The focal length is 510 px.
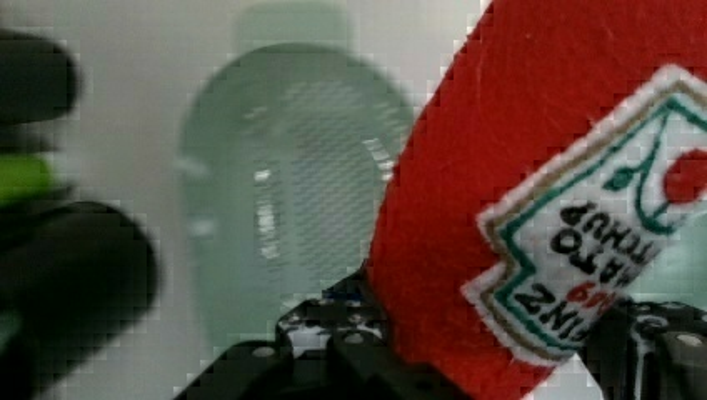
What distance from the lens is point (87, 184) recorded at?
338 mm

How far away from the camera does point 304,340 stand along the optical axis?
113 millimetres

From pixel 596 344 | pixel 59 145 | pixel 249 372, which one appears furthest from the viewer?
pixel 59 145

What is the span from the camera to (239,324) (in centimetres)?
34.3

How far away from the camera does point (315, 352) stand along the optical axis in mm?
112

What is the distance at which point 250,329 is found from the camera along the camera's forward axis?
343 millimetres

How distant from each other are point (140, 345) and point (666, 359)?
0.319 m

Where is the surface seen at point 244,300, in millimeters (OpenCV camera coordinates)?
(-78, 71, 344)

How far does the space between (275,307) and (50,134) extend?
0.186 metres

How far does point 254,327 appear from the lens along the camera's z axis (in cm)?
34.3

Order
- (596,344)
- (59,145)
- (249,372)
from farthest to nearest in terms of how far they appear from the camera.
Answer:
(59,145) > (596,344) > (249,372)

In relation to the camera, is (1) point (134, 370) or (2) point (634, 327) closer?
(2) point (634, 327)

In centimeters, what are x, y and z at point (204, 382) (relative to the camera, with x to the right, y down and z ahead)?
(-2.9, 3.5, 9.6)

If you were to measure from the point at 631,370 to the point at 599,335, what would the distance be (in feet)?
0.045

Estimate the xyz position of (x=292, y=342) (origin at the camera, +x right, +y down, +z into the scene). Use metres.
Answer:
(-0.015, 0.033, 0.113)

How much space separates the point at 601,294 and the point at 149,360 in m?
0.307

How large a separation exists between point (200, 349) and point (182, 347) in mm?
12

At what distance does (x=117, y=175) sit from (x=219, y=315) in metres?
0.114

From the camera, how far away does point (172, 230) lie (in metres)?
0.342

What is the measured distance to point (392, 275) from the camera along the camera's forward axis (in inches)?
5.09

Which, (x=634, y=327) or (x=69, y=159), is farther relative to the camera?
(x=69, y=159)

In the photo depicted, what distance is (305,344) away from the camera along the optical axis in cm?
11.3

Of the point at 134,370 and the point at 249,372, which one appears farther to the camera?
the point at 134,370
